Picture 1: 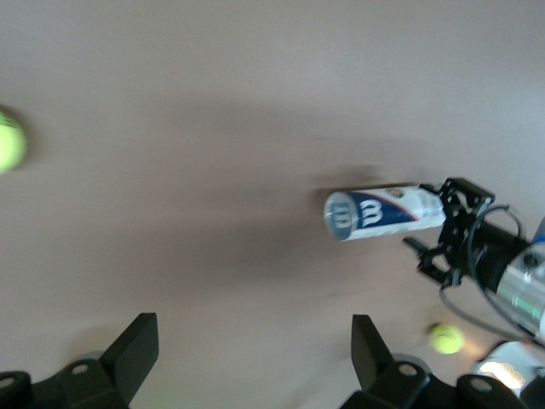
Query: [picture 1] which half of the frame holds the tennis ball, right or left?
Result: right
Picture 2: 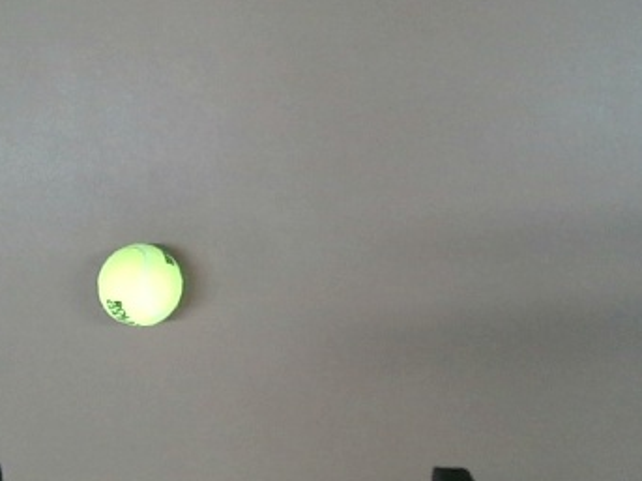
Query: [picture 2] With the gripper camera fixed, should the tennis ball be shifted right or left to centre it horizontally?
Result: right
